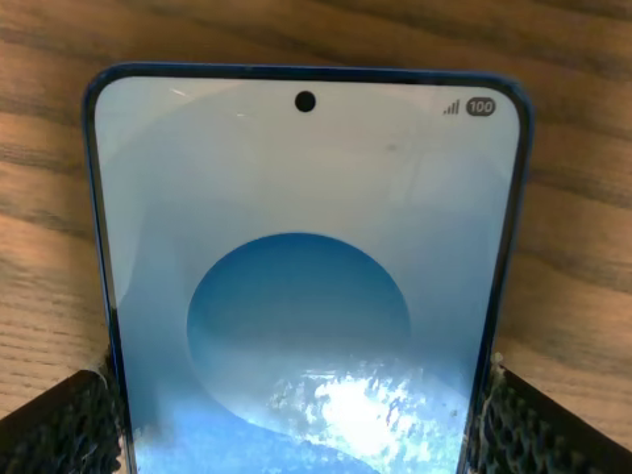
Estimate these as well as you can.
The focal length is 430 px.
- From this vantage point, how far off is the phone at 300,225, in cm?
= 8.1
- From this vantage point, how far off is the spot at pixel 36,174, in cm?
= 8.1
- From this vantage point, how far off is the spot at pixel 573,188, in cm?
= 8.4
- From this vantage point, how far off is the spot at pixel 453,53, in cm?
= 7.6
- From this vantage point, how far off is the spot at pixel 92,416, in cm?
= 8.4
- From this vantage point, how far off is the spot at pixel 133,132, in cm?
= 7.4
